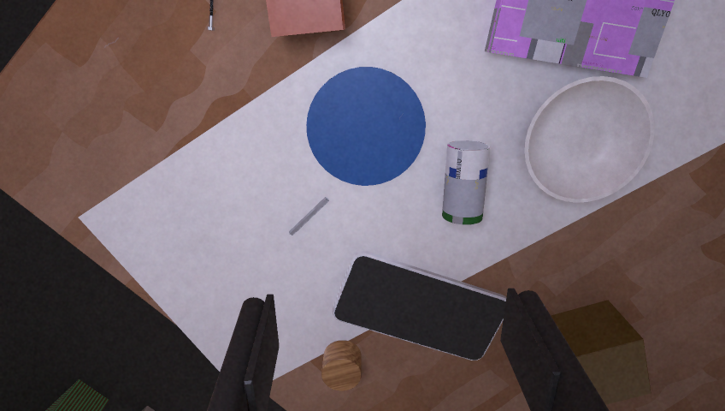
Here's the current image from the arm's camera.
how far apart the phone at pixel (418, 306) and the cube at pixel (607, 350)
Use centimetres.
15.9 centimeters

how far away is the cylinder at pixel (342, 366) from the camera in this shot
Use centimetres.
42.7 centimeters

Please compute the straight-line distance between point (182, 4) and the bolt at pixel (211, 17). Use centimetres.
2.3 centimeters

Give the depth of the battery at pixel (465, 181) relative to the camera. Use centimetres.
35.9 centimeters

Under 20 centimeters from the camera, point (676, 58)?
no

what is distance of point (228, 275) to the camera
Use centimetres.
42.5 centimeters

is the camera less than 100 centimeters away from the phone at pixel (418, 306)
yes

